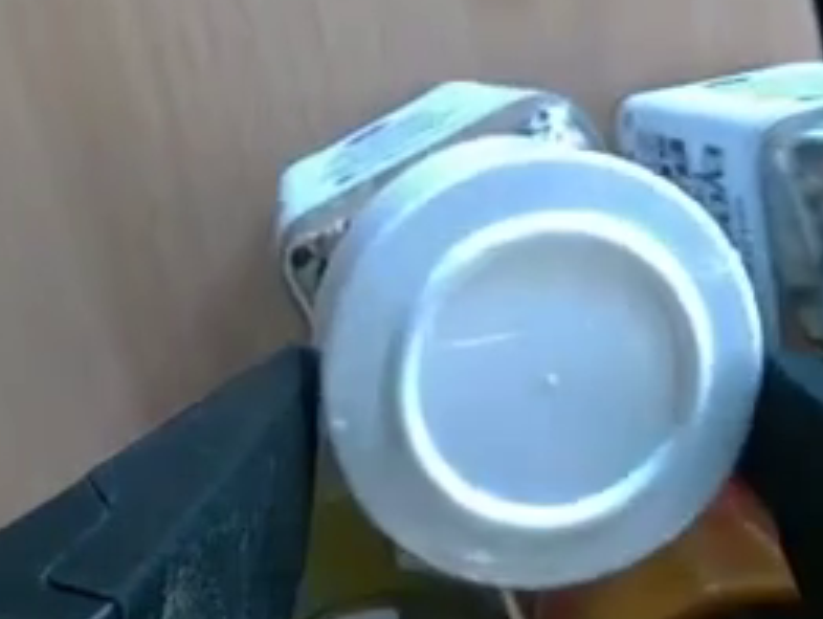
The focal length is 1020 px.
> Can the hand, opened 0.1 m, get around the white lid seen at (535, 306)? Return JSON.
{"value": true}
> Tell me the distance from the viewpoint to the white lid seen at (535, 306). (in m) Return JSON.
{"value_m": 0.099}
